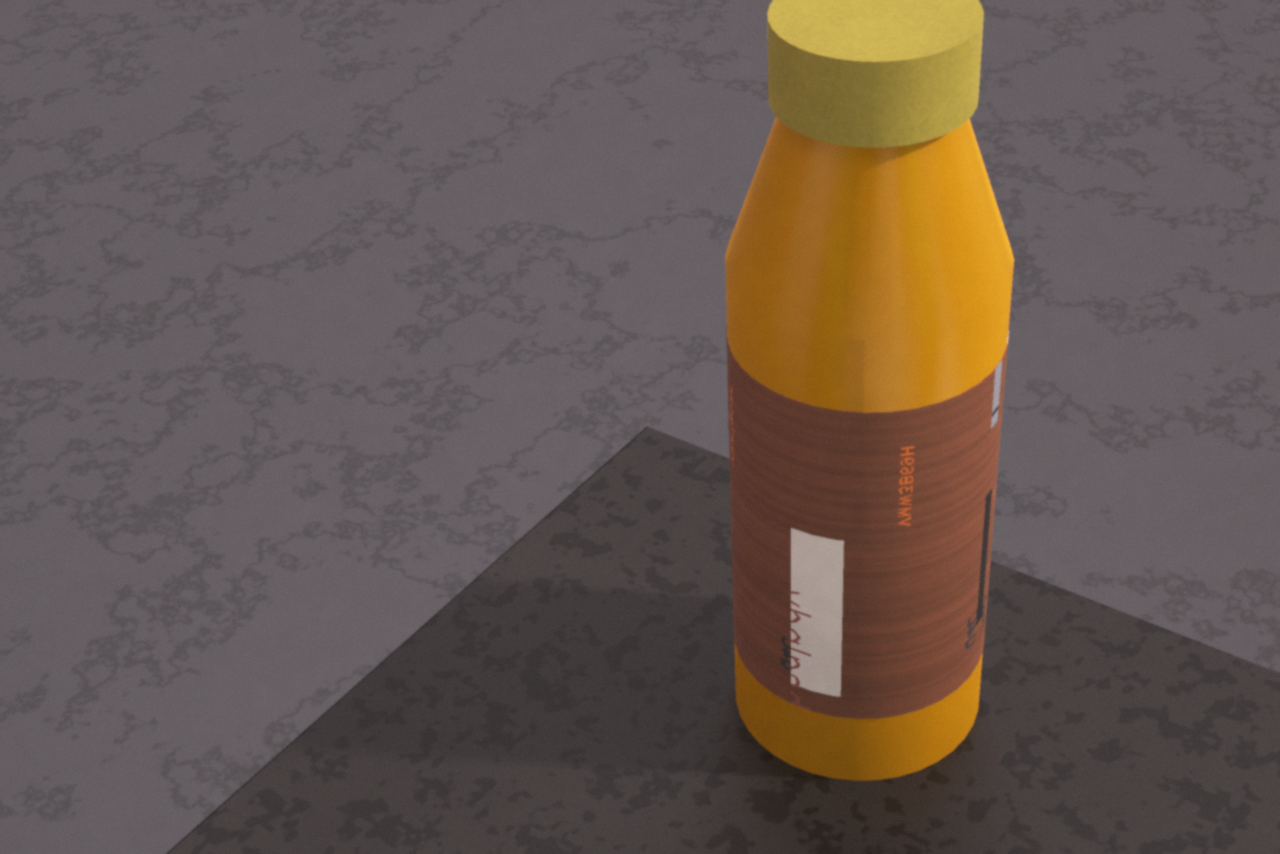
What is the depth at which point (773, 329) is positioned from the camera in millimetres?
289

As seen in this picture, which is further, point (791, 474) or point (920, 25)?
point (791, 474)

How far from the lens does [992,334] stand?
0.292 meters

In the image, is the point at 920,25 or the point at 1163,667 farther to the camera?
the point at 1163,667

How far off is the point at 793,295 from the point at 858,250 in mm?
12

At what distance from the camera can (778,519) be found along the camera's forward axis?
1.016ft

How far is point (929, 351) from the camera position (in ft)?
0.935

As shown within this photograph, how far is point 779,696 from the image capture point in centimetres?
33.3

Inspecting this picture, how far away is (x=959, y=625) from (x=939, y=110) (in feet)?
0.306

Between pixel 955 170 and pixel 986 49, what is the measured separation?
7.399 feet

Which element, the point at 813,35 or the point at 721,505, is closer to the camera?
the point at 813,35

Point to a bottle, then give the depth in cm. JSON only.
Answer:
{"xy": [865, 389], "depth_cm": 28.8}

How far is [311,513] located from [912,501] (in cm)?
152.5

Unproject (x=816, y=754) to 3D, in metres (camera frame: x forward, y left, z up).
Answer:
(0.336, -0.030, -0.056)

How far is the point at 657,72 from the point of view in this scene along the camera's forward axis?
96.44 inches

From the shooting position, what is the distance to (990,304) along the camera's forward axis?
0.288 meters

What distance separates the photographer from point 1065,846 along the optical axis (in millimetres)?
324

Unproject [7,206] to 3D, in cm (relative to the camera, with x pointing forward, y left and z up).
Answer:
(225.8, 72.4, 25.2)
